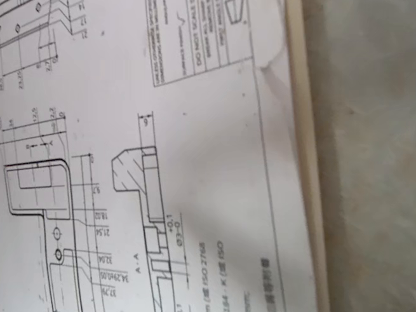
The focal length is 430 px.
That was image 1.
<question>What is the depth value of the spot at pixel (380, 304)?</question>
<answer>97 mm</answer>
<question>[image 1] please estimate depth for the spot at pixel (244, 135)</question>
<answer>111 mm</answer>
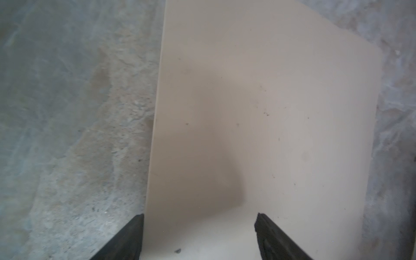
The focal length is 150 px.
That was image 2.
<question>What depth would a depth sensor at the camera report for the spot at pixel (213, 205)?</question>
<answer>110 mm</answer>
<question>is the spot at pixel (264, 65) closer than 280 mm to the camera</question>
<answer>Yes</answer>
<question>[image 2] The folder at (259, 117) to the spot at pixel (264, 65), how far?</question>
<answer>39 mm</answer>
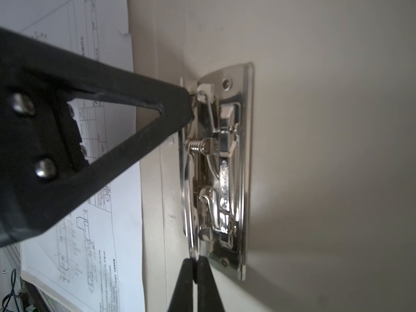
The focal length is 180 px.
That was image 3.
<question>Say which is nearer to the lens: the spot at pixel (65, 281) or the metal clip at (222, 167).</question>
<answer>The metal clip at (222, 167)</answer>
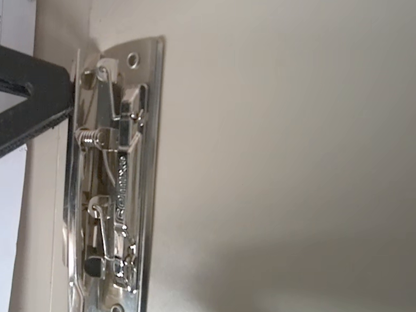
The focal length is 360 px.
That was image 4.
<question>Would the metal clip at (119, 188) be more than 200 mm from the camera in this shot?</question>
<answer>No</answer>
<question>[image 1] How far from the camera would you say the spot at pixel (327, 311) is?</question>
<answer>105 mm</answer>
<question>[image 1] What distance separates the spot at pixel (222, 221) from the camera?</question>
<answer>118 mm</answer>
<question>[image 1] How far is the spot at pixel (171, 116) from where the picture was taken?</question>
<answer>123 mm</answer>
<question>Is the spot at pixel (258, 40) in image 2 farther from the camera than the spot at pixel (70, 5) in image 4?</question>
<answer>No</answer>
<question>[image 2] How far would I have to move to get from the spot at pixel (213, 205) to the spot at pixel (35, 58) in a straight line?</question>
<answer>152 mm</answer>
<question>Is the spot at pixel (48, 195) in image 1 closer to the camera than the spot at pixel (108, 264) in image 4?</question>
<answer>No</answer>
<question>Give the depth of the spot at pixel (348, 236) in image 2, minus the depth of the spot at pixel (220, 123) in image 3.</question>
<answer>70 mm</answer>
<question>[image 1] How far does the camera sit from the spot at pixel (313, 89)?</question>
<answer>101 mm</answer>
